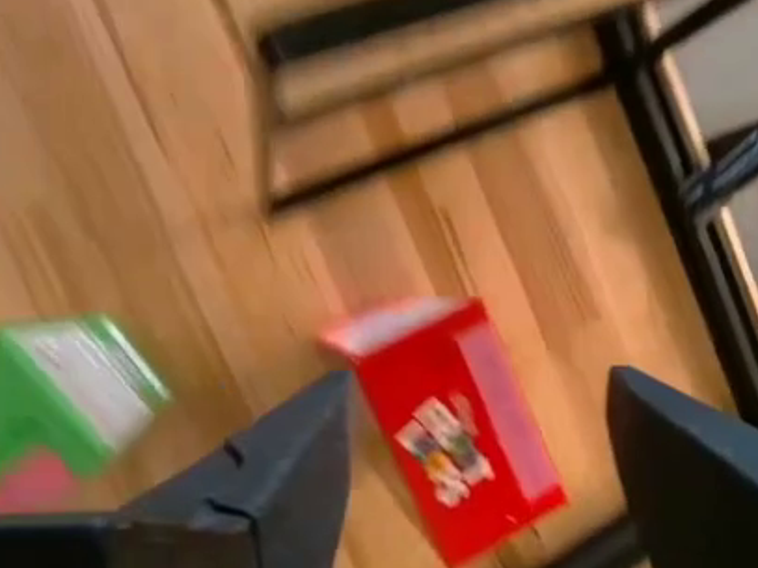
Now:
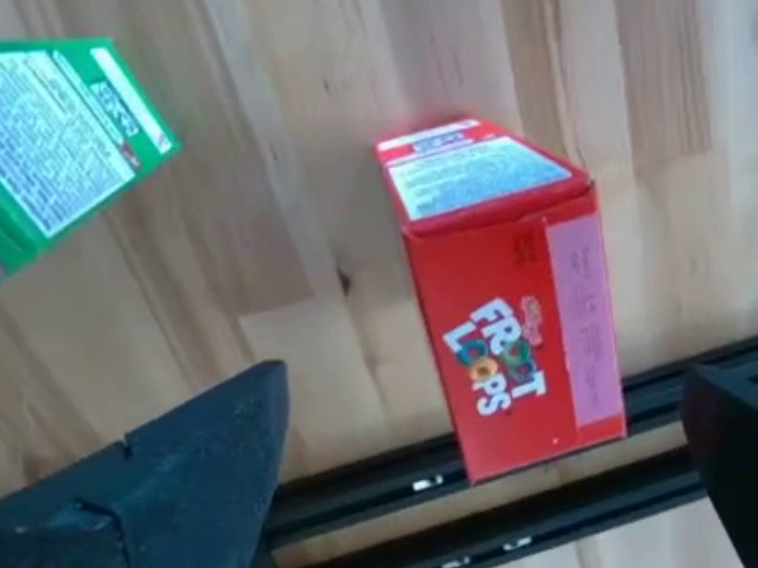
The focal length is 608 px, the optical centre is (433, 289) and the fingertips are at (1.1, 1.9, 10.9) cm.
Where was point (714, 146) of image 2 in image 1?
[601, 314]
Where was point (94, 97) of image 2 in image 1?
[116, 360]
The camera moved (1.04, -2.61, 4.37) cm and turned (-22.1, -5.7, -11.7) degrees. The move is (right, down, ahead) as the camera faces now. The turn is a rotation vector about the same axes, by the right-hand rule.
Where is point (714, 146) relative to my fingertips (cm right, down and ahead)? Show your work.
Match in image 1: (601, 314)
Lens distortion: small
With the camera's turn undone = (601, 314) rotated by (22.1, 5.7, 11.7) degrees = (695, 114)
Shift in y = 114 - 146 = -32 px
Pixels from centre = 114 - 289 = -175 px
Depth = (focal length * move down - pixels from centre * move ahead) / shift = (608 * (-2.61) - (-175) * 4.37) / (-32) = (-1586.88 - (-764.75)) / (-32) = -822.13 / (-32) = 25.7 cm
Right of the camera = (x - centre x) * depth / focal length = (714 - 433) * 25.7 / 608 = 11.9 cm
Down from the camera = (y - centre y) * depth / focal length = (146 - 289) * 25.7 / 608 = -6.0 cm
From the fingertips = (right, down, depth) - fingertips = (11.9, -6.0, 25.7) - (1.1, 1.9, 10.9) = (10.8, -7.9, 14.8) cm
Between the fingers? no
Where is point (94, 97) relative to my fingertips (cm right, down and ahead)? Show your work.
Match in image 1: (116, 360)
Lens distortion: small
With the camera's turn undone = (116, 360) rotated by (22.1, 5.7, 11.7) degrees = (193, 63)
Shift in x = 193 - 94 = 99 px
Pixels from centre = 193 - 433 = -240 px
Depth = (focal length * move right - pixels from centre * move ahead) / shift = (608 * 1.04 - (-240) * 4.37) / 99 = (632.32 - (-1048.8)) / 99 = 1681.12 / 99 = 17.0 cm
Right of the camera = (x - centre x) * depth / focal length = (94 - 433) * 17.0 / 608 = -9.5 cm
Down from the camera = (y - centre y) * depth / focal length = (97 - 289) * 17.0 / 608 = -5.4 cm
From the fingertips = (right, down, depth) - fingertips = (-9.5, -5.4, 17.0) - (1.1, 1.9, 10.9) = (-10.6, -7.3, 6.1) cm
Between the fingers? no
